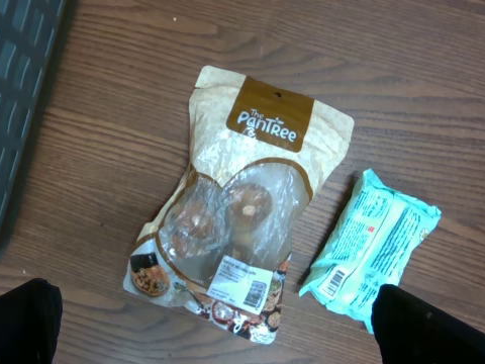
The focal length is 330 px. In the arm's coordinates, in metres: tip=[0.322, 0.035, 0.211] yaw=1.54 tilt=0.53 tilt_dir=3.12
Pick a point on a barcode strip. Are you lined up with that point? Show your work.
Barcode strip: at (258, 287)
Spot straight below the gripper: (213, 238)
Gap right in the picture ≈ 0.039 m
Gap up in the picture ≈ -0.041 m
Picture right, in the arm's axes = (cos(yaw), sin(yaw)) = (cos(1.54), sin(1.54)) = (0.031, 1.000)
Picture up, in the arm's axes = (-sin(yaw), cos(yaw)) = (-1.000, 0.031)
Move = gap right · picture right + gap up · picture up = 0.039 · (0.031, 1.000) + (-0.041) · (-1.000, 0.031) = (0.042, 0.038) m
Goal = tip + move = (0.322, 0.035) + (0.042, 0.038) = (0.364, 0.073) m
Distance to move = √(0.042² + 0.038²) = 0.057 m
Lined up (within 0.02 m)? 0.057 ≥ 0.02, so no
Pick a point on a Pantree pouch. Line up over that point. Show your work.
Pantree pouch: at (208, 264)
Spot straight below the gripper: (213, 238)
Gap right in the picture ≈ -0.003 m
Gap up in the picture ≈ -0.022 m
Picture right, in the arm's axes = (cos(yaw), sin(yaw)) = (cos(1.54), sin(1.54)) = (0.031, 1.000)
Picture up, in the arm's axes = (-sin(yaw), cos(yaw)) = (-1.000, 0.031)
Move = gap right · picture right + gap up · picture up = -0.003 · (0.031, 1.000) + (-0.022) · (-1.000, 0.031) = (0.022, -0.004) m
Goal = tip + move = (0.322, 0.035) + (0.022, -0.004) = (0.344, 0.031) m
Distance to move = √(0.022² + (-0.004)²) = 0.022 m
Lined up before moving (within 0.02 m)? 0.022 ≥ 0.02, so no
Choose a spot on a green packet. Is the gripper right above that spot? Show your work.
Green packet: at (388, 220)
Spot straight below the gripper: (213, 238)
Gap right in the picture ≈ 0.153 m
Gap up in the picture ≈ 0.017 m
Picture right, in the arm's axes = (cos(yaw), sin(yaw)) = (cos(1.54), sin(1.54)) = (0.031, 1.000)
Picture up, in the arm's axes = (-sin(yaw), cos(yaw)) = (-1.000, 0.031)
Move = gap right · picture right + gap up · picture up = 0.153 · (0.031, 1.000) + 0.017 · (-1.000, 0.031) = (-0.012, 0.154) m
Goal = tip + move = (0.322, 0.035) + (-0.012, 0.154) = (0.310, 0.189) m
Distance to move = √((-0.012)² + 0.154²) = 0.154 m
Lined up (within 0.02 m)? 0.154 ≥ 0.02, so no
